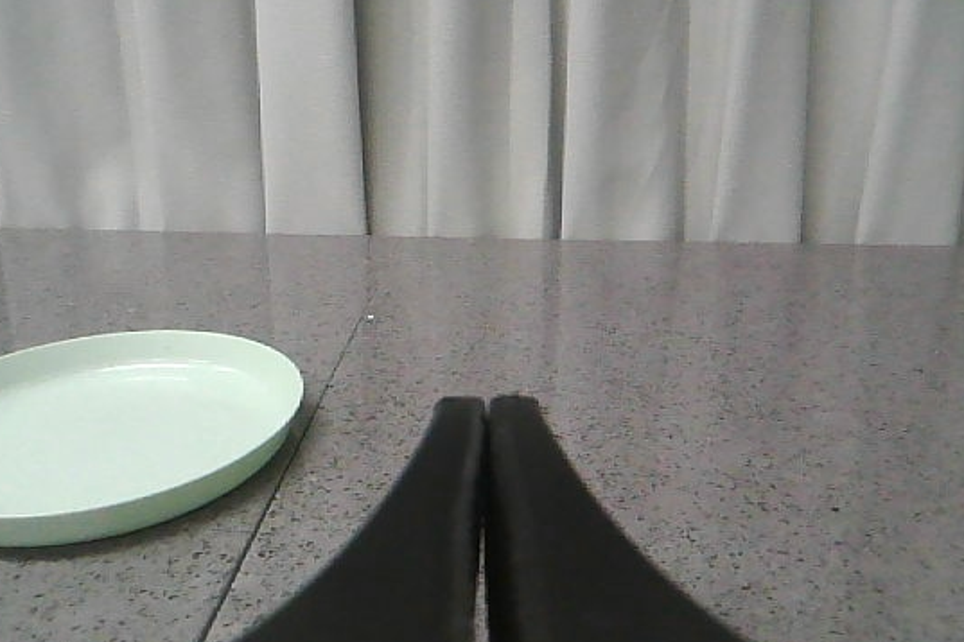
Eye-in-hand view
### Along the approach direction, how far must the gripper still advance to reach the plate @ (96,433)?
27cm.

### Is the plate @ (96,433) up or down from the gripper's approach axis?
Down.

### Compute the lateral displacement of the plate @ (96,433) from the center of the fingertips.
19cm to the left.

